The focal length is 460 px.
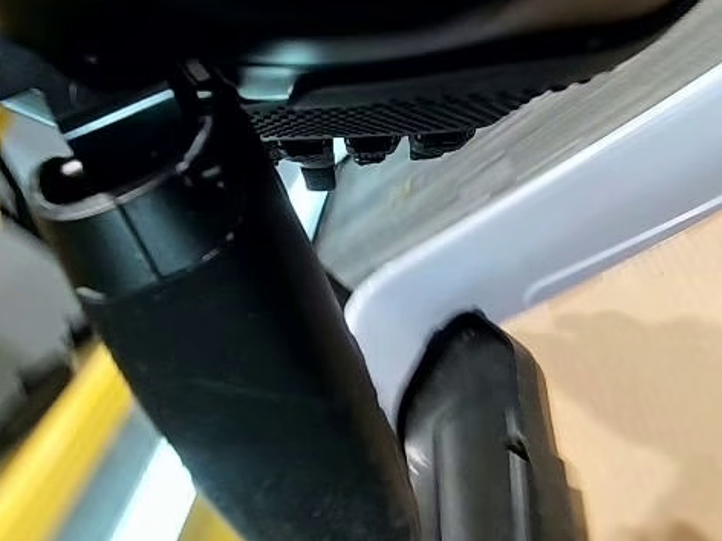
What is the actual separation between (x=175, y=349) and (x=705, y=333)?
0.312 meters

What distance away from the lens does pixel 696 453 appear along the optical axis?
9.73 inches

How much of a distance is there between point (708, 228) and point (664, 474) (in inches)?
6.44

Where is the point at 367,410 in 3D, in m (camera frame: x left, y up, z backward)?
(-0.001, -0.024, -0.079)

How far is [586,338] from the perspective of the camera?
12.96 inches

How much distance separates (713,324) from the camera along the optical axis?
0.922 ft

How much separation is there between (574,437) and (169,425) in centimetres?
28.3

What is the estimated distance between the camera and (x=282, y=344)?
0.065m

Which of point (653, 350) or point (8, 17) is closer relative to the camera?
point (8, 17)

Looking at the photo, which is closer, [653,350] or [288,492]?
[288,492]

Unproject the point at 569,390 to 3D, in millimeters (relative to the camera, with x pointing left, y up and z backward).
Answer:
(-135, -77, -314)

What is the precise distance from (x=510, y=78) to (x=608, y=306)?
315 mm

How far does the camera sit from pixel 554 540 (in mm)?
252

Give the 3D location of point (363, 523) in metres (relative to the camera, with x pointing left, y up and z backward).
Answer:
(0.000, -0.046, -0.086)

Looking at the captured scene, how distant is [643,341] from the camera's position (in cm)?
30.2

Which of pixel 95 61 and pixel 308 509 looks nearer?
pixel 95 61

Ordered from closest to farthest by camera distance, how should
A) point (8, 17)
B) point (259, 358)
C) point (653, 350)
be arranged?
point (8, 17), point (259, 358), point (653, 350)

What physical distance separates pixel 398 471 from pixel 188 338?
5.0cm

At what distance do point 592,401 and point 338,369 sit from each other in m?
0.278

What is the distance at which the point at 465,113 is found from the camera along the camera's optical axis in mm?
74

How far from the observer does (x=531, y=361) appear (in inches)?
13.10

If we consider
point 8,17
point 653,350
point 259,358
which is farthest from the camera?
point 653,350

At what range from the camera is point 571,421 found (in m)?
0.300
